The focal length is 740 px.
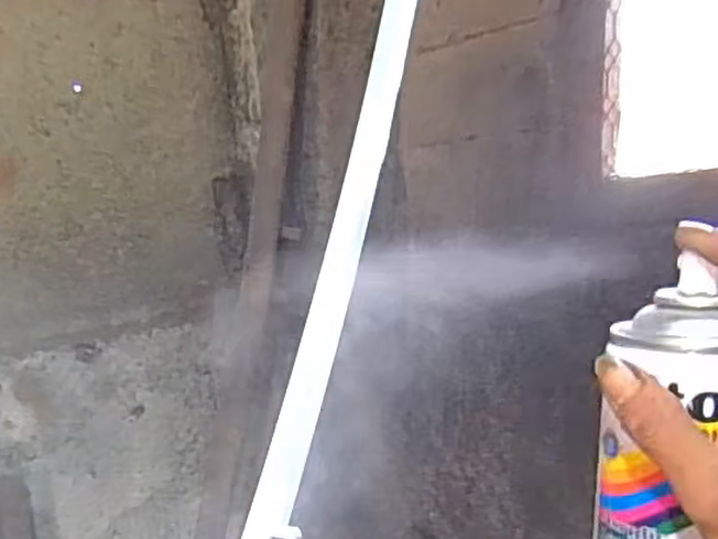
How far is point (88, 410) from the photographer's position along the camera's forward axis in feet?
5.531

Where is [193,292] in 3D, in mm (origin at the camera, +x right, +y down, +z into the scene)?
(-438, 70, 1912)

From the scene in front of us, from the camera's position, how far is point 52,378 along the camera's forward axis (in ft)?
5.375

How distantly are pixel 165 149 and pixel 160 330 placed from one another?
45.2 centimetres

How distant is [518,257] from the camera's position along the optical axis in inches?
70.01

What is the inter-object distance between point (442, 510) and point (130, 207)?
1.109 meters

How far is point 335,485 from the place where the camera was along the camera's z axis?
217.7 centimetres

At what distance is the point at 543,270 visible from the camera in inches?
68.53

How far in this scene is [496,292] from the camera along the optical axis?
1821 millimetres

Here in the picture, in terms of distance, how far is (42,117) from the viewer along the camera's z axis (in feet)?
5.530

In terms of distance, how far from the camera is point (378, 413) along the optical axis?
2.067 m

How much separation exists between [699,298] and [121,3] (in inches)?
70.96

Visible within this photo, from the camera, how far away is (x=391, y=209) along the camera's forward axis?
194.8 cm

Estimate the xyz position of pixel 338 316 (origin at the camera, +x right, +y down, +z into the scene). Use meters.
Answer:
(-0.017, 0.038, 0.545)

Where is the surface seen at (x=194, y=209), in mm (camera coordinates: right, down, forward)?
(-440, -142, 1967)

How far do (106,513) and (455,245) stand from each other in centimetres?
108.5

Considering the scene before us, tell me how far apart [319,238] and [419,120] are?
43.9cm
